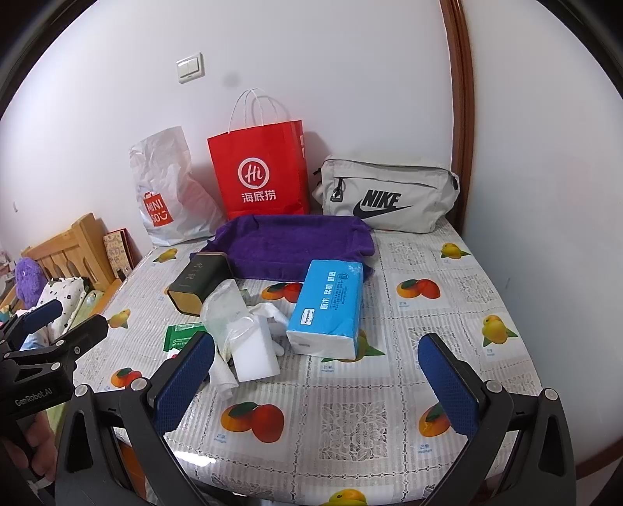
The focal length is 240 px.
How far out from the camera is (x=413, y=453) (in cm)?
19.1

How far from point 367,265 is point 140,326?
1.596ft

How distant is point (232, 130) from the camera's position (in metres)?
0.600

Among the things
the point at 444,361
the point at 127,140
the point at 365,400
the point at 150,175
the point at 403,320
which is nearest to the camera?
the point at 444,361

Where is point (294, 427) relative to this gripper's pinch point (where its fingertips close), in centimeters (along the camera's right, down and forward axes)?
(-2.7, 15.7, 10.9)

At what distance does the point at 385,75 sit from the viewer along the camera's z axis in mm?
503

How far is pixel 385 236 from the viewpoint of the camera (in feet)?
1.834

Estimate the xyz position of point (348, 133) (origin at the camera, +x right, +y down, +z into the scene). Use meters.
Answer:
(0.093, -0.378, 0.614)

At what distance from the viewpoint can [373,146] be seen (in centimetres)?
63.5

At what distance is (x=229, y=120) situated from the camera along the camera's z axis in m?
0.582

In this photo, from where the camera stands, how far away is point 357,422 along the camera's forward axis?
0.236 m

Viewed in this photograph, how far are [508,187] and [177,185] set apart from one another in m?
0.835

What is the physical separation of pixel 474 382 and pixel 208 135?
795 millimetres

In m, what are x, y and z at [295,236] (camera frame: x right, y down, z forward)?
(-0.052, -0.070, 0.585)

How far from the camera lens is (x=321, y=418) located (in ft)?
0.809

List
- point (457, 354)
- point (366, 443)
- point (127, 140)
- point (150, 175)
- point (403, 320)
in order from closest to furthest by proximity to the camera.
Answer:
point (366, 443) < point (457, 354) < point (403, 320) < point (150, 175) < point (127, 140)

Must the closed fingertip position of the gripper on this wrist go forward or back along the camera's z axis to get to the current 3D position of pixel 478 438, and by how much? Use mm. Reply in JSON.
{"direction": "back", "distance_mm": 88}

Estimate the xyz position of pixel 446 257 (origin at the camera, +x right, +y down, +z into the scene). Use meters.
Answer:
(0.286, -0.017, 0.475)

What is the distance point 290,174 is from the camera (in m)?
0.559

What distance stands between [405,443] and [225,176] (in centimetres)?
66.9

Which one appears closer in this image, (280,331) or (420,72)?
(280,331)

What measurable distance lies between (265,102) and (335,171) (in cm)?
29.8

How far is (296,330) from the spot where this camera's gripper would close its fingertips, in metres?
0.176

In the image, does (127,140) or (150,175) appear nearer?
(150,175)

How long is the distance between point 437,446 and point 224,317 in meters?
0.323

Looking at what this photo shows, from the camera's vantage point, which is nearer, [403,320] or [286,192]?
[403,320]

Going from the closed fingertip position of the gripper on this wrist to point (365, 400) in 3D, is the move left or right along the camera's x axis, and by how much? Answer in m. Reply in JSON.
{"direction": "right", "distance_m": 0.059}
